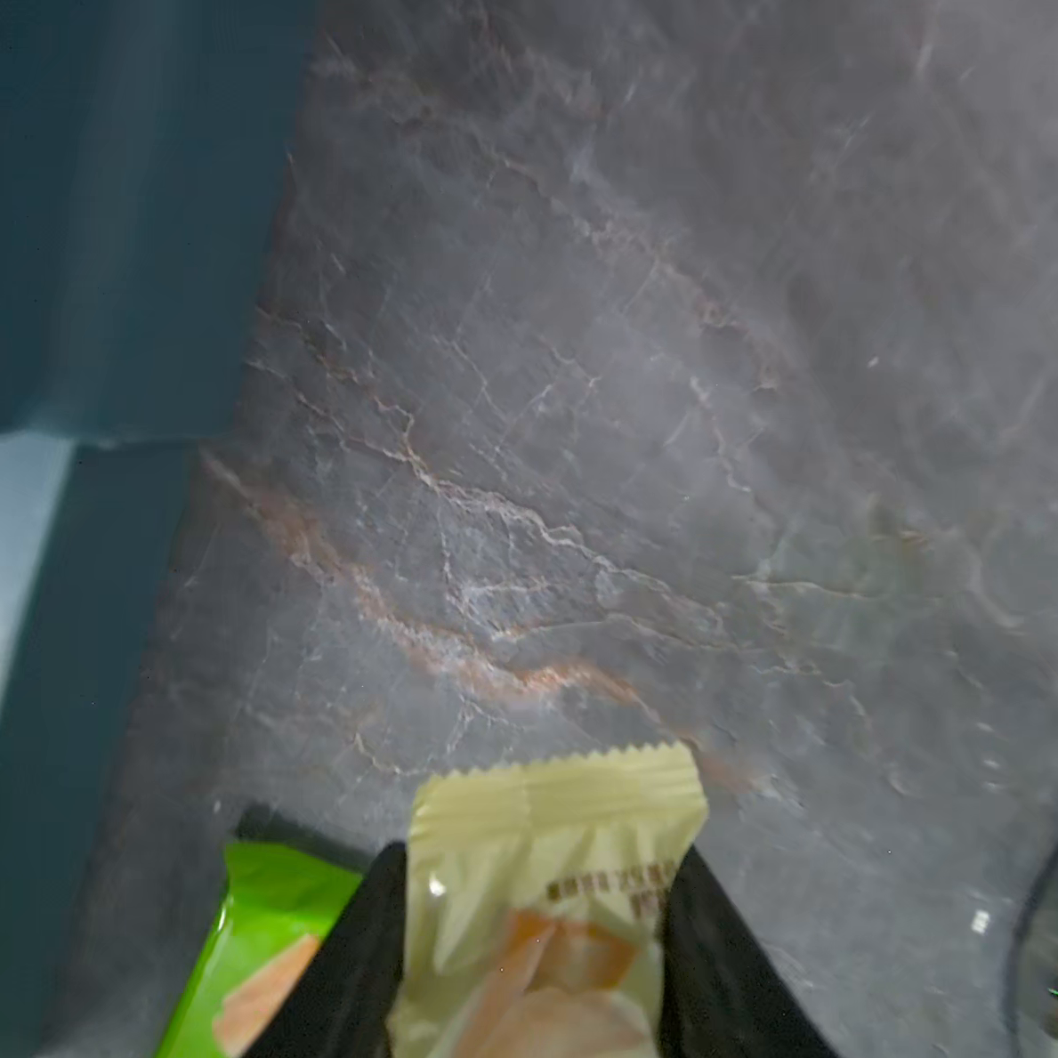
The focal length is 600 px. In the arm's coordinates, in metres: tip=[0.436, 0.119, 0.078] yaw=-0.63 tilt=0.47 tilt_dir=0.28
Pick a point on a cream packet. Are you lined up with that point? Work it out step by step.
Cream packet: pixel (559, 830)
Where the gripper would land: (540, 868)
Gap right in the picture: about -0.002 m
Gap up in the picture: about 0.017 m
Picture right, in the arm's axes = (cos(yaw), sin(yaw)) = (cos(-0.63), sin(-0.63)) = (0.808, -0.589)
Picture up, in the arm's axes = (-sin(yaw), cos(yaw)) = (0.589, 0.808)
Move = gap right * picture right + gap up * picture up = -0.002 * (0.808, -0.589) + 0.017 * (0.589, 0.808) = (0.008, 0.015) m
New position = tip + move = (0.436, 0.119) + (0.008, 0.015) = (0.444, 0.134) m
Distance to move = sqrt(0.008^2 + 0.015^2) = 0.017 m
Lined up (within 0.02 m)? 0.017 < 0.02, so yes
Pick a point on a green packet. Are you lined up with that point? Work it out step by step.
Green packet: pixel (254, 923)
Where the gripper would land: (540, 868)
Gap right in the picture: about -0.050 m
Gap up in the picture: about -0.035 m
Picture right, in the arm's axes = (cos(yaw), sin(yaw)) = (cos(-0.63), sin(-0.63)) = (0.808, -0.589)
Picture up, in the arm's axes = (-sin(yaw), cos(yaw)) = (0.589, 0.808)
Move = gap right * picture right + gap up * picture up = -0.050 * (0.808, -0.589) + (-0.035) * (0.589, 0.808) = (-0.061, 0.001) m
New position = tip + move = (0.436, 0.119) + (-0.061, 0.001) = (0.375, 0.120) m
Distance to move = sqrt((-0.061)^2 + 0.001^2) = 0.061 m
Lined up (within 0.02 m)? 0.061 >= 0.02, so no
